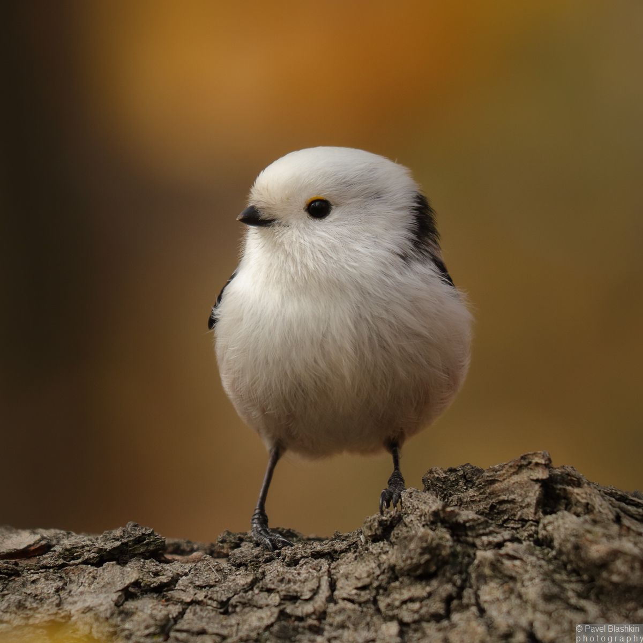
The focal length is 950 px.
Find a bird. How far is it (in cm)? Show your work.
Location: (339, 314)
Edges: (288, 545), (346, 150)
Size in pixels = sqrt((346 - 288)**2 + (545 - 150)**2) = 399 px
True size ~ 7.5 cm
Distance from the camera = focal length * true size / size in pixels = 950 * 7.5 / 399 = 17.9 cm
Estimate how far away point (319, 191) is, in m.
0.178
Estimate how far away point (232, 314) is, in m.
0.182
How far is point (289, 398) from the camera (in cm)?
17.7
